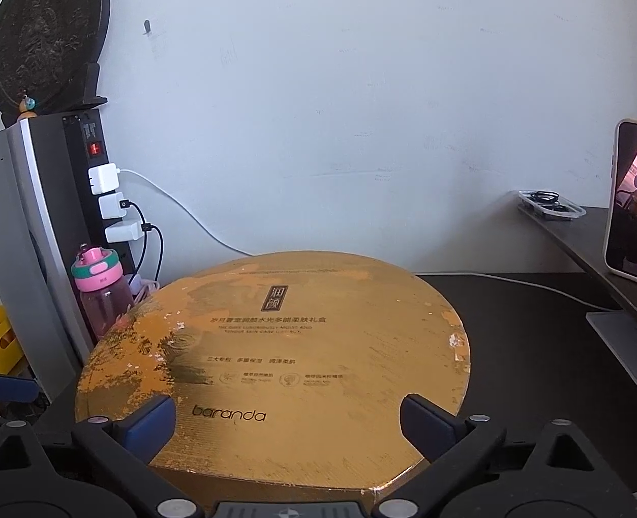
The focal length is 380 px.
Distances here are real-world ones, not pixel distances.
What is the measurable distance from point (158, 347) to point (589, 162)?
71.7 cm

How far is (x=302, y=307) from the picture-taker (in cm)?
36.7

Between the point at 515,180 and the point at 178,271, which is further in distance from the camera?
the point at 178,271

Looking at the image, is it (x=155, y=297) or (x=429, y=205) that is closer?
(x=155, y=297)

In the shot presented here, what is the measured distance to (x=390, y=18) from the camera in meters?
0.507

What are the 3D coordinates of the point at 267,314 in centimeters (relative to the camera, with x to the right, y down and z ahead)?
(-5.0, 5.3, 36.3)

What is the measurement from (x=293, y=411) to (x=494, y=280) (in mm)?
490

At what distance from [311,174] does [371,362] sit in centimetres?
41.1

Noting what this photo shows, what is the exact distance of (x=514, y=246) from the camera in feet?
2.007

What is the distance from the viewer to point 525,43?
480 mm

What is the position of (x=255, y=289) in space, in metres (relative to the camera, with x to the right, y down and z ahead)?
(-0.068, 0.033, 0.408)

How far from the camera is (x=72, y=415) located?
380mm

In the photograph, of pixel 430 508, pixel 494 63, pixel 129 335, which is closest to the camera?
pixel 430 508

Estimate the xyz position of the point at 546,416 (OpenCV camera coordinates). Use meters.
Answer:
(0.241, 0.154, 0.316)

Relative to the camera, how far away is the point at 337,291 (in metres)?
0.387

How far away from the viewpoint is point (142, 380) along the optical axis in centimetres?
28.9

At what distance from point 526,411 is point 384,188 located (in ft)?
1.348

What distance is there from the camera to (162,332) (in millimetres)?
353

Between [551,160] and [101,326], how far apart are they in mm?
750

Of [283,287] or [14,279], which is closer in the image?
[283,287]

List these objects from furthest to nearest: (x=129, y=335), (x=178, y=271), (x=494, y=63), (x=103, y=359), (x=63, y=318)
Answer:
1. (x=178, y=271)
2. (x=63, y=318)
3. (x=494, y=63)
4. (x=129, y=335)
5. (x=103, y=359)

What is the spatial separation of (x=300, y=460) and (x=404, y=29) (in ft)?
1.956

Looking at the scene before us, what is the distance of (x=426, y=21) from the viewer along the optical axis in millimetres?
499
